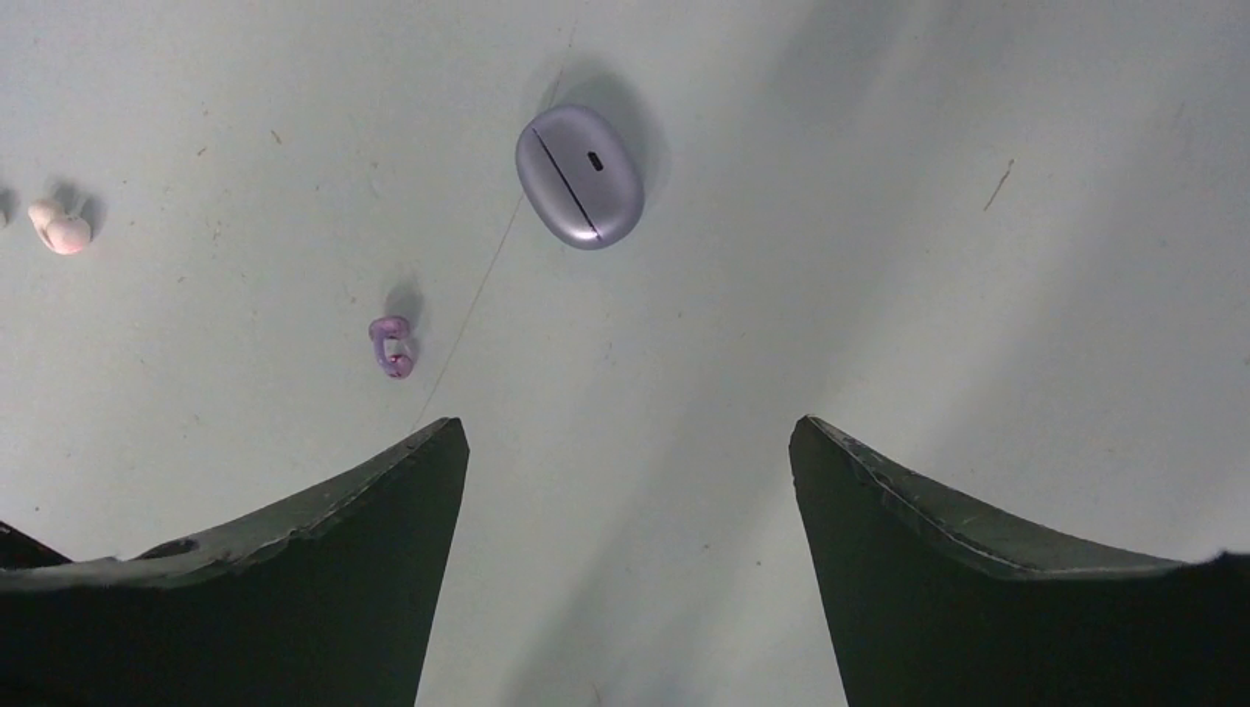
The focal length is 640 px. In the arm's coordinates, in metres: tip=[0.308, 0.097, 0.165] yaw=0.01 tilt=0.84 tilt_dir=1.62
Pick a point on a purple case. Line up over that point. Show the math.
Purple case: at (575, 165)
Spot straight below the gripper: (643, 377)
Gap right in the image ≈ -0.027 m
Gap up in the image ≈ 0.091 m
Image right, in the arm's axes = (cos(yaw), sin(yaw)) = (cos(0.01), sin(0.01)) = (1.000, 0.010)
Image up, in the arm's axes = (-sin(yaw), cos(yaw)) = (-0.010, 1.000)
Move = gap right × image right + gap up × image up = -0.027 × (1.000, 0.010) + 0.091 × (-0.010, 1.000) = (-0.028, 0.091) m
Target = tip + move = (0.308, 0.097) + (-0.028, 0.091) = (0.280, 0.188) m
Distance to move = √((-0.028)² + 0.091²) = 0.095 m
Lined up before the move (within 0.02 m)? 0.095 ≥ 0.02, so no
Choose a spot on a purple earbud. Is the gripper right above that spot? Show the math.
Purple earbud: at (388, 330)
Spot straight below the gripper: (643, 377)
Gap right in the image ≈ -0.117 m
Gap up in the image ≈ 0.022 m
Image right, in the arm's axes = (cos(yaw), sin(yaw)) = (cos(0.01), sin(0.01)) = (1.000, 0.010)
Image up, in the arm's axes = (-sin(yaw), cos(yaw)) = (-0.010, 1.000)
Move = gap right × image right + gap up × image up = -0.117 × (1.000, 0.010) + 0.022 × (-0.010, 1.000) = (-0.117, 0.021) m
Target = tip + move = (0.308, 0.097) + (-0.117, 0.021) = (0.191, 0.118) m
Distance to move = √((-0.117)² + 0.021²) = 0.119 m
Lined up (within 0.02 m)? 0.119 ≥ 0.02, so no
